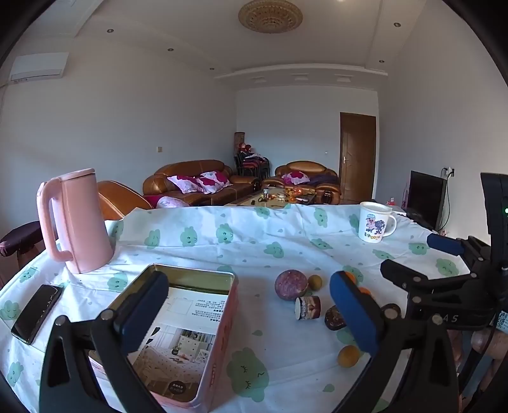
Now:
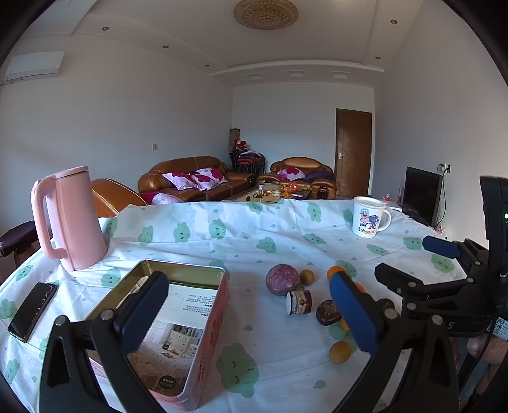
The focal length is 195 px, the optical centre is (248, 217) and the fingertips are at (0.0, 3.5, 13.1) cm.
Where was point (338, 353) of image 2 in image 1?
[347, 357]
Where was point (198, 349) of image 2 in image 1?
[210, 355]
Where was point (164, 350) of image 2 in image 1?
[174, 355]
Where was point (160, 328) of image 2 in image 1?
[169, 333]
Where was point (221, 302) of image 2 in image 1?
[231, 308]
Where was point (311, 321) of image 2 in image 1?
[319, 325]
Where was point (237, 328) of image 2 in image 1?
[247, 333]
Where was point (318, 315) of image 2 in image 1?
[327, 320]
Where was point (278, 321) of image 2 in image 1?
[287, 326]
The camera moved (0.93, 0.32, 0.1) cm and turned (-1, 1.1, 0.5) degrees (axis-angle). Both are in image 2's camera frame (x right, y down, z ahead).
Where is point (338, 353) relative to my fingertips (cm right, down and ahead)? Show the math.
Same point in image 1: (347, 357)
Lens distortion: too large to triangulate
Estimated depth ~ 15.4 cm
Right of the camera ~ 9.7 cm
Down from the camera ~ 14.6 cm
From the fingertips = (right, down, depth) - fingertips = (9.7, 14.6, 15.4) - (0.0, 3.5, 13.1) = (9.7, 11.1, 2.3) cm
Would the fingertips close on that exact spot? no
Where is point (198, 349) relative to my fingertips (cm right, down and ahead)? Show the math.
Same point in image 1: (210, 355)
Lens distortion: too large to triangulate
Estimated depth ~ 14.2 cm
Right of the camera ~ -4.5 cm
Down from the camera ~ 11.9 cm
From the fingertips = (right, down, depth) - fingertips = (-4.5, 11.9, 14.2) - (0.0, 3.5, 13.1) = (-4.5, 8.4, 1.1) cm
Would the fingertips close on that exact spot? no
